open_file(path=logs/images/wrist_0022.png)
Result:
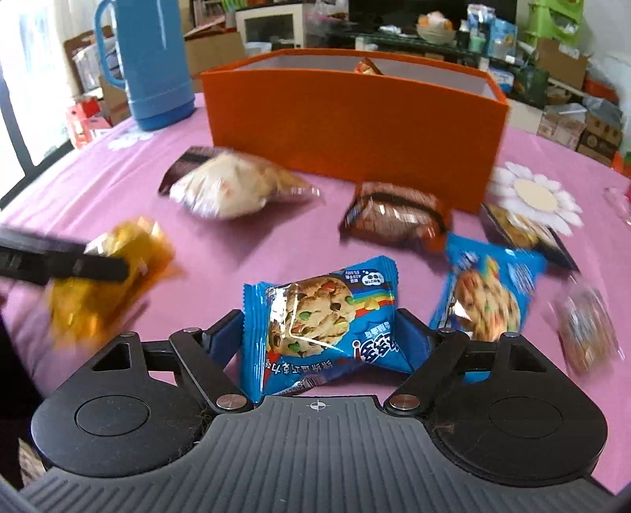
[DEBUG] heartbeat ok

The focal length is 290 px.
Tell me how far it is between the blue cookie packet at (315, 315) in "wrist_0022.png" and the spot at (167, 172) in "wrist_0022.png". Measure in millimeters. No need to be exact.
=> 234
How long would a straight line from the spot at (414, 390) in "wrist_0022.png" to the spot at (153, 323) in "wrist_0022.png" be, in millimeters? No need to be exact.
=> 166
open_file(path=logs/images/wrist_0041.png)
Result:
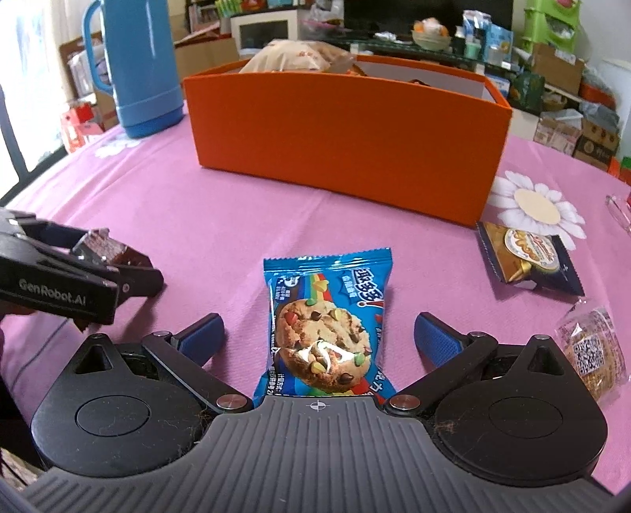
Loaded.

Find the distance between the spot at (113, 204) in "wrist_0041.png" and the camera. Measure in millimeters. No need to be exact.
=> 257
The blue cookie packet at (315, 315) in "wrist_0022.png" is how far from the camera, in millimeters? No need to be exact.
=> 118
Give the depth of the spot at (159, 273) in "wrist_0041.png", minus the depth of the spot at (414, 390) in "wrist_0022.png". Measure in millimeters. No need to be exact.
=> 109
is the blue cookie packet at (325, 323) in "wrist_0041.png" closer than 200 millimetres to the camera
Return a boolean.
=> True
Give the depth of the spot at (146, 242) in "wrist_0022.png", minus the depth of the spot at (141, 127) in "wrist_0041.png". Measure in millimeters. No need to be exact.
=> -227
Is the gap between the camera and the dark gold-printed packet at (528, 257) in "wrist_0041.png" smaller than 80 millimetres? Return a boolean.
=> False
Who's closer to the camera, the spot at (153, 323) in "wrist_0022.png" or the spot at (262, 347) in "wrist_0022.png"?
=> spot at (262, 347) in "wrist_0022.png"
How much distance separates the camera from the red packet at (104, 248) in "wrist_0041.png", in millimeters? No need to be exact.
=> 167
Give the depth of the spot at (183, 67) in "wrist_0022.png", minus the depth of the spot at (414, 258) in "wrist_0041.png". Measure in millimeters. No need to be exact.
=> 207
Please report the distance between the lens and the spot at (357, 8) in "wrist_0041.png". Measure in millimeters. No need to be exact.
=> 1358
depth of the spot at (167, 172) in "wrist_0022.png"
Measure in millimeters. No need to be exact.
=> 262
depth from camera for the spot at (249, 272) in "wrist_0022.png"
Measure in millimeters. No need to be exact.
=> 194
